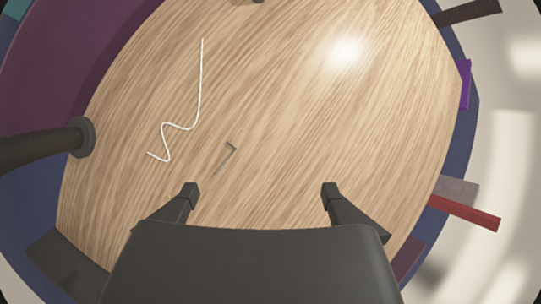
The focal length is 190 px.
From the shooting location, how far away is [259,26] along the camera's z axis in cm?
33.1

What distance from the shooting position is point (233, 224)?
0.373 m

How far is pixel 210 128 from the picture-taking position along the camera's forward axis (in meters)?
0.337

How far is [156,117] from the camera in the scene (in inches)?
12.07

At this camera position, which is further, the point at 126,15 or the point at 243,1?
the point at 126,15

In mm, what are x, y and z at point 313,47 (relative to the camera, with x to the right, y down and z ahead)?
(94, -231, 366)

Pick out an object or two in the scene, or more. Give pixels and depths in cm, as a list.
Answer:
- hex key (227, 158): 34.8 cm

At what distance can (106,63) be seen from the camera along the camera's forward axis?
52.1 cm

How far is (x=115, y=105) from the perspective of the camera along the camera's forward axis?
278 millimetres

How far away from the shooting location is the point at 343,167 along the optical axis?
423 mm

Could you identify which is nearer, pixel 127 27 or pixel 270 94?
pixel 270 94

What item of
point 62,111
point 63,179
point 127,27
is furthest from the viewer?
point 127,27

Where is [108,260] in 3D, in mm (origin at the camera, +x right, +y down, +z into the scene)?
(-417, 280, 300)

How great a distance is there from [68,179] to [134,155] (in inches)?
8.65

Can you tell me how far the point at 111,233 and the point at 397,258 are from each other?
177.8 cm

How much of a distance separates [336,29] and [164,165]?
19.23 inches

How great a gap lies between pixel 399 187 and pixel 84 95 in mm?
1246

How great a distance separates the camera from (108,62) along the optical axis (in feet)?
1.752
